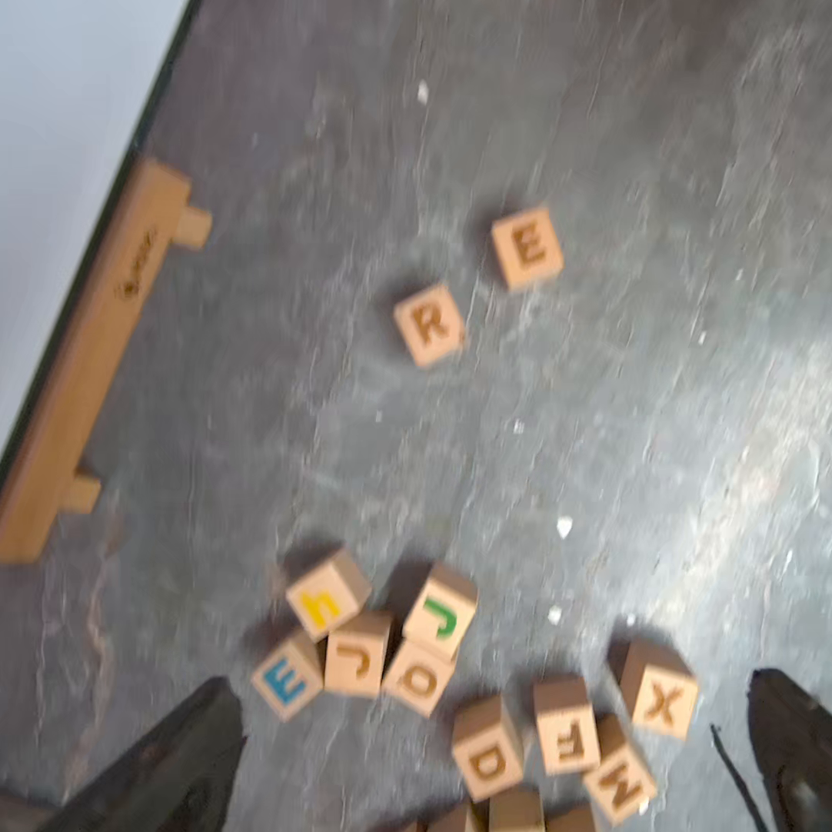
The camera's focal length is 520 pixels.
Is the wooden stand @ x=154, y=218 still farther away than 50 centimeters along the line the tool tip is pointing?
Answer:
nope
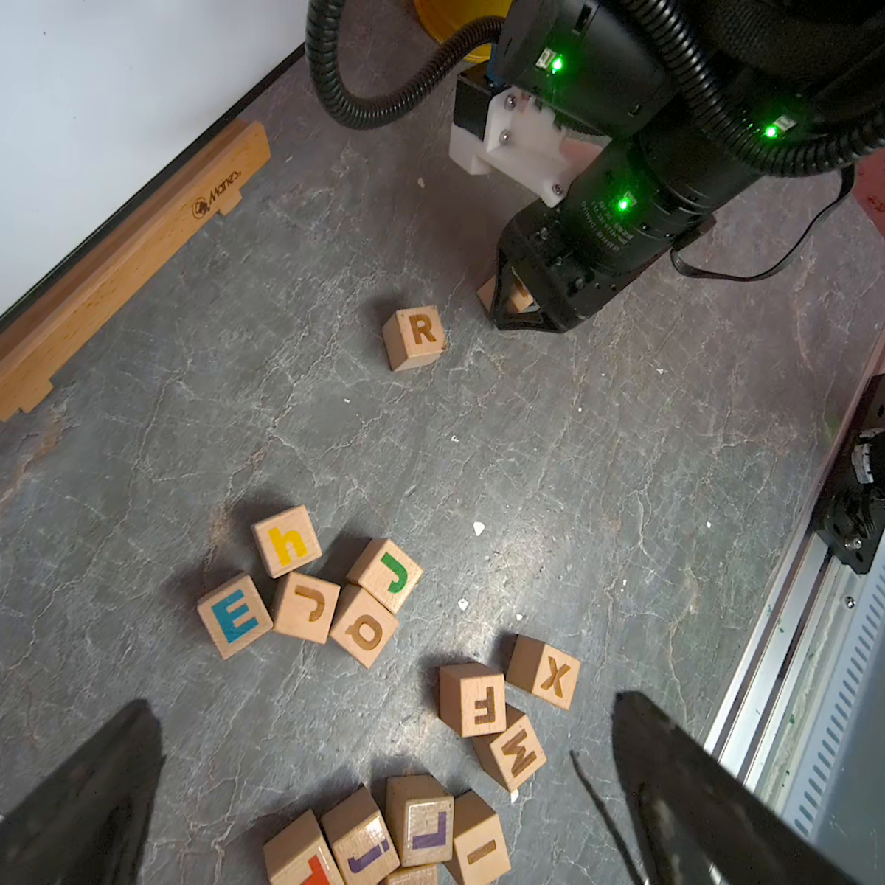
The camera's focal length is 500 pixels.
Is the wooden stand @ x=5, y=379 still farther away than 10 centimeters along the line the tool tip is pointing?
Answer:
yep
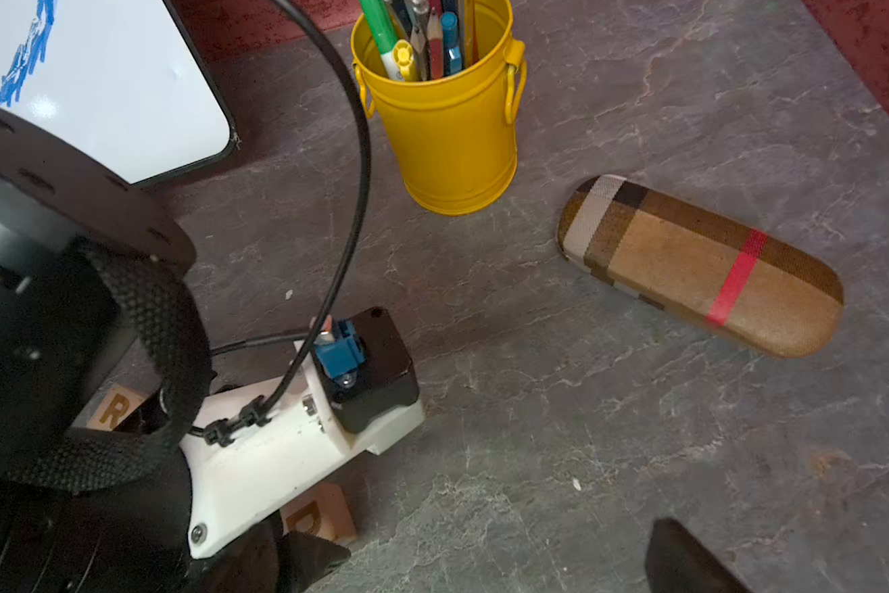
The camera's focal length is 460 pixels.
Is the yellow pencil cup still farther away than 30 centimeters along the line the tool tip is pointing?
Answer:
nope
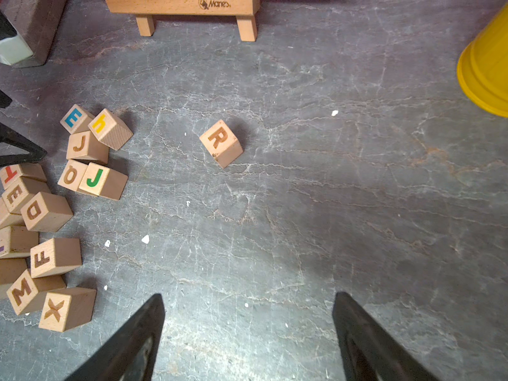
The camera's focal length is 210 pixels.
Is the yellow bucket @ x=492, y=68 still farther away than 20 centimeters along the line the tool tip is pointing?
Answer:
nope
